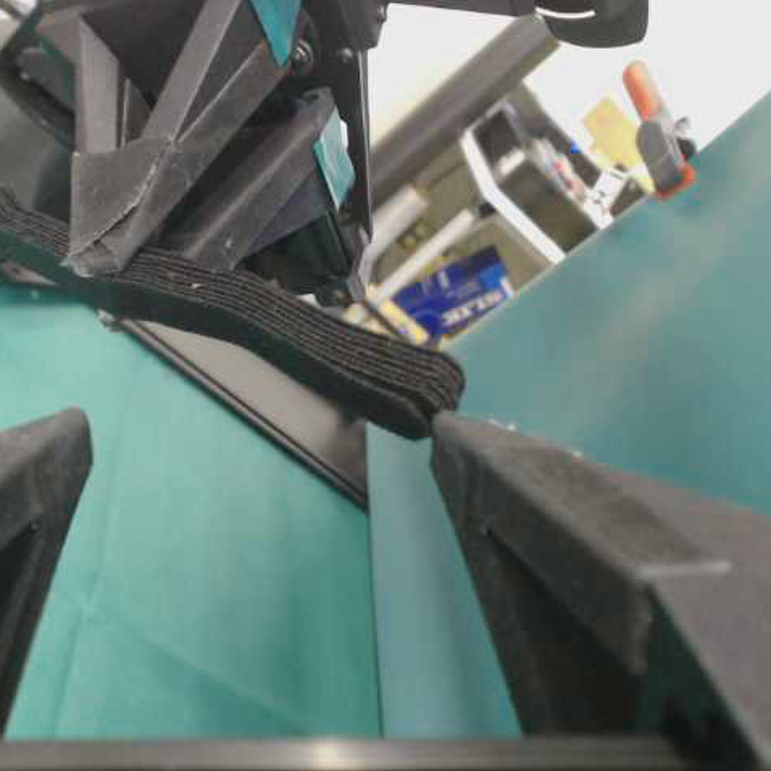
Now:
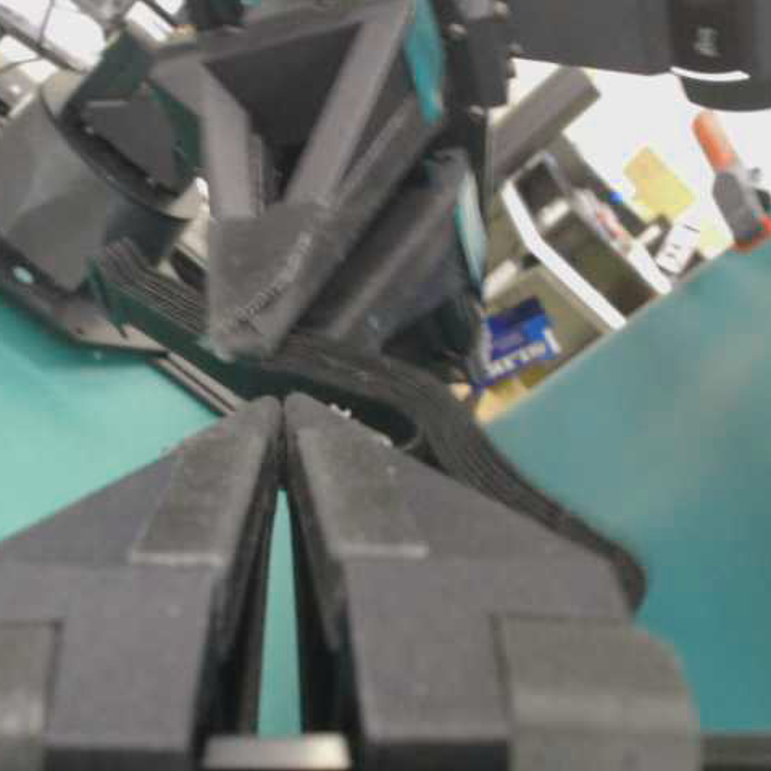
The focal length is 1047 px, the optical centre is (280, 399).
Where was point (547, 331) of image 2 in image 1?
[504, 279]
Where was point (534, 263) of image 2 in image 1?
[491, 212]
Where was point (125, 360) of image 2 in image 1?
[62, 300]
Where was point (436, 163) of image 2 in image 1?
[304, 102]
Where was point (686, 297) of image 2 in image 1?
[609, 242]
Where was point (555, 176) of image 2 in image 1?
[513, 125]
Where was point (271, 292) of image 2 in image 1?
[121, 217]
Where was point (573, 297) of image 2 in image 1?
[529, 246]
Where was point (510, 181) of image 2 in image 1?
[469, 130]
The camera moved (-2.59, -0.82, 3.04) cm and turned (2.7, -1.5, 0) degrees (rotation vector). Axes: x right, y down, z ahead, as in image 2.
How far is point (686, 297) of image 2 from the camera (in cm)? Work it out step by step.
Same point in image 1: (609, 242)
Lens distortion: small
With the camera's turn undone = (609, 242) rotated by (-2.7, 1.5, 0) degrees = (637, 291)
Parallax in x = 637 - 686 = -49 px
Pixels from centre = 637 - 280 = 357 px
Depth = (focal length * move right - pixels from centre * move ahead) / parallax = (1047 * (-2.59) - 357 * 3.04) / (-49) = (-2711.73 - 1085.28) / (-49) = -3797.01 / (-49) = 77.5 cm
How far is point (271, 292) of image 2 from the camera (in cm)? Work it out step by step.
Same point in image 1: (121, 217)
Lens distortion: small
With the camera's turn undone = (121, 217) rotated by (-2.7, 1.5, 0) degrees = (150, 268)
Parallax in x = 150 - 271 = -121 px
Pixels from centre = 150 - 280 = -130 px
Depth = (focal length * move right - pixels from centre * move ahead) / parallax = (1047 * (-2.59) - (-130) * 3.04) / (-121) = (-2711.73 - (-395.2)) / (-121) = -2316.53 / (-121) = 19.1 cm
